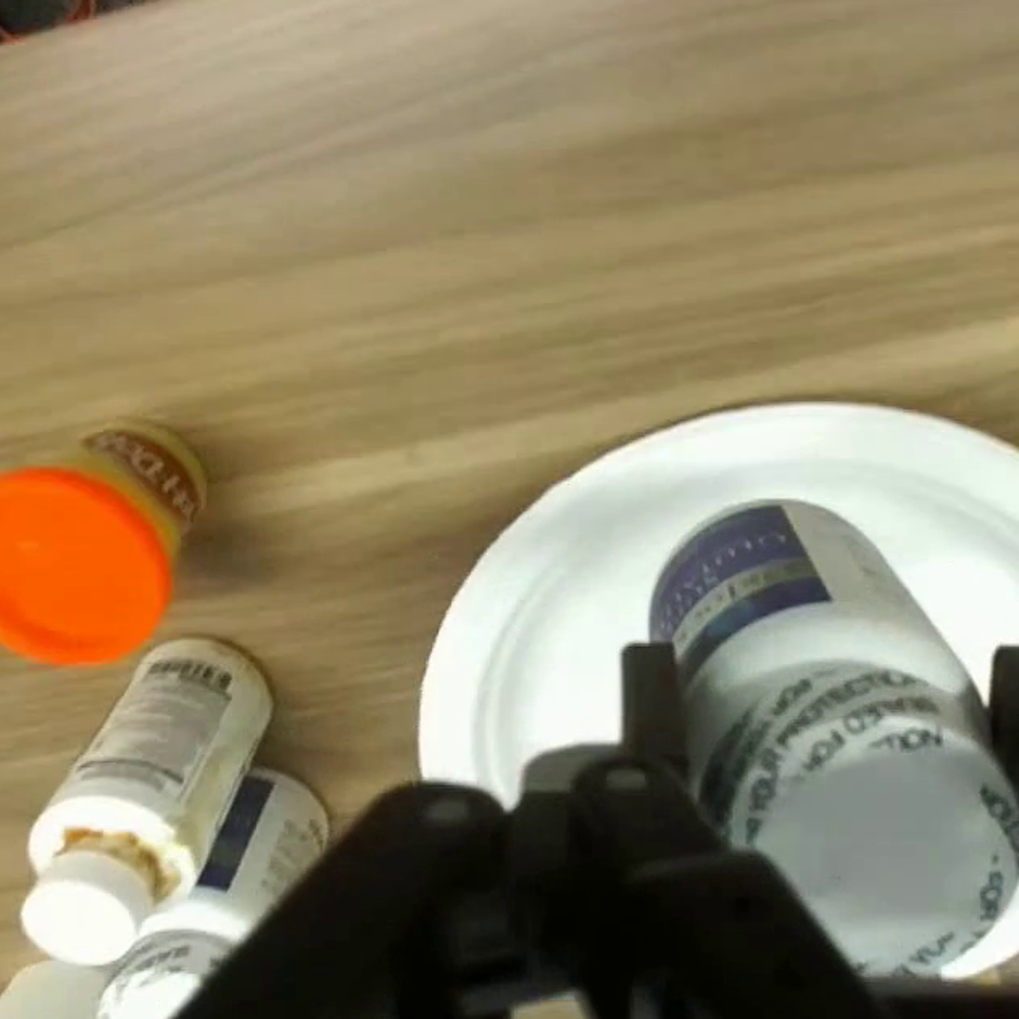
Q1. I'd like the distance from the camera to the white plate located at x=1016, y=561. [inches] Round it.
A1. It's about 13 in away.

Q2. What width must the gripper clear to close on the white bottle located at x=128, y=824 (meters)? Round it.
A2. I'd say 0.04 m.

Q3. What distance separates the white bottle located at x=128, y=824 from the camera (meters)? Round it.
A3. I'd say 0.29 m.

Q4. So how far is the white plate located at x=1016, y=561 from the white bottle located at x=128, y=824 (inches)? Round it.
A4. Roughly 9 in in a straight line.

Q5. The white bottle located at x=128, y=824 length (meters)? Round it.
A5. 0.10 m.

